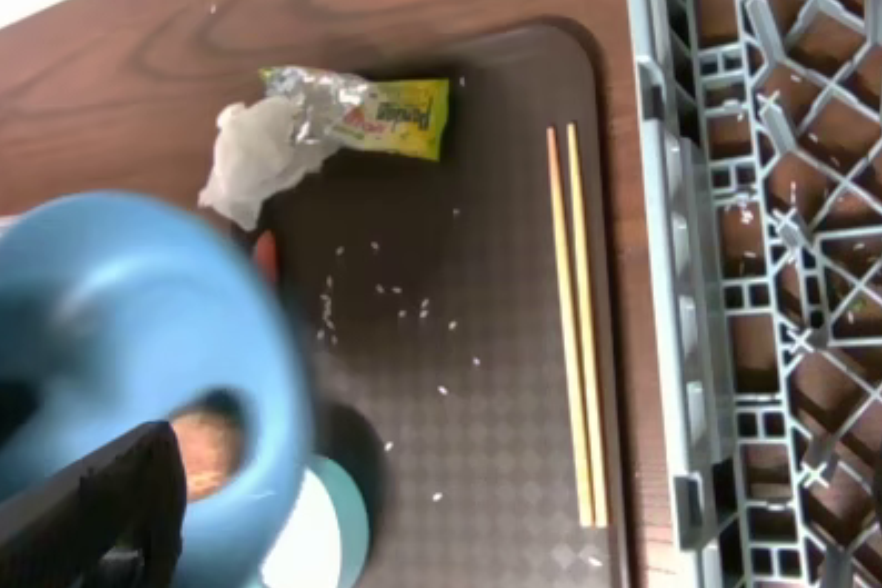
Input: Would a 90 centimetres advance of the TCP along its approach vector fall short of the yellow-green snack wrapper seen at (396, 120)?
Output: no
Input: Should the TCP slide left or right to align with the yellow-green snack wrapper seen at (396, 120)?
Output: left
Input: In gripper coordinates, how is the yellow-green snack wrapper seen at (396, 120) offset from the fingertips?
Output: 10.1 centimetres left, 7.9 centimetres down and 42.0 centimetres forward
